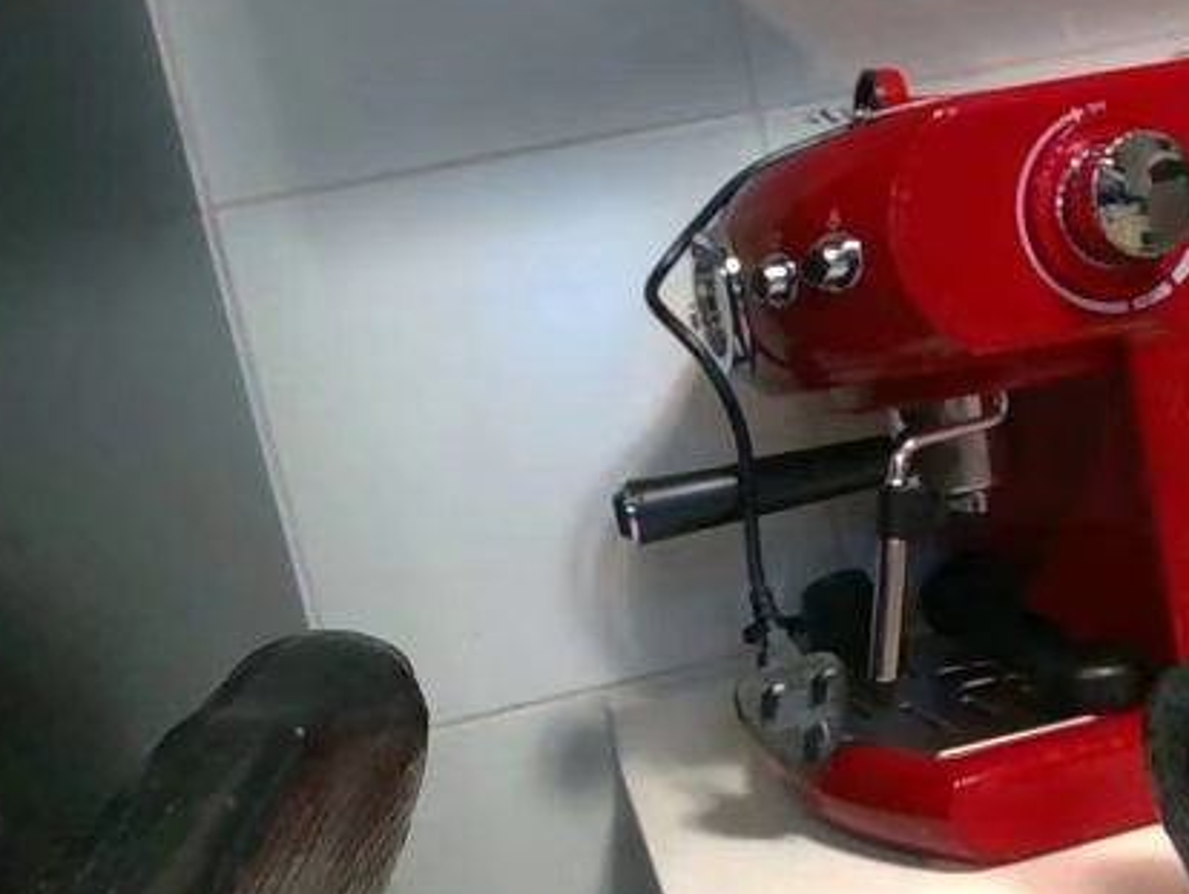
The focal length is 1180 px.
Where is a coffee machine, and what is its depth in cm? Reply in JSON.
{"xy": [1104, 291], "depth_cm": 41.4}
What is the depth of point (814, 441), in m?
0.55
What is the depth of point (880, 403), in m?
0.47
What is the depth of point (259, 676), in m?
0.09
